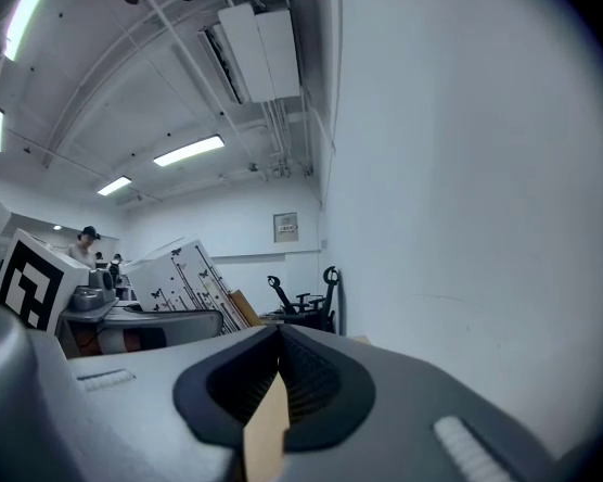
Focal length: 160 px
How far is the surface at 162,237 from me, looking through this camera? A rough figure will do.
10 ft.
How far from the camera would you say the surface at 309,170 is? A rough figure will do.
10 ft.
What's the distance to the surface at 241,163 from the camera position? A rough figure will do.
9 ft.
